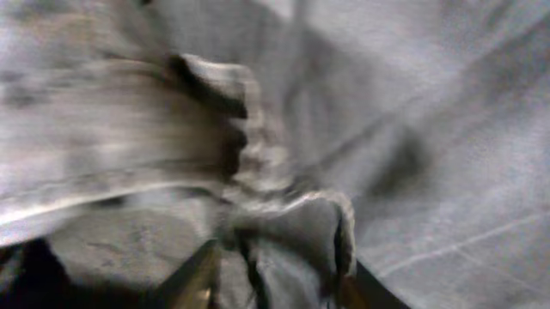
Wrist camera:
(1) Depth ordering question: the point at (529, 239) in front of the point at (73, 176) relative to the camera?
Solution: nope
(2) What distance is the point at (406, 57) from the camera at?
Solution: 11.6 cm
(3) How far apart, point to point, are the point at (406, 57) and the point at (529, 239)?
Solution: 11.3 cm
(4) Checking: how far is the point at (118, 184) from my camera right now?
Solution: 11.8 cm
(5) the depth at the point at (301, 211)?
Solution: 12.7 cm
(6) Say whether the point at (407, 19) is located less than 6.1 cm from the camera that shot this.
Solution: nope
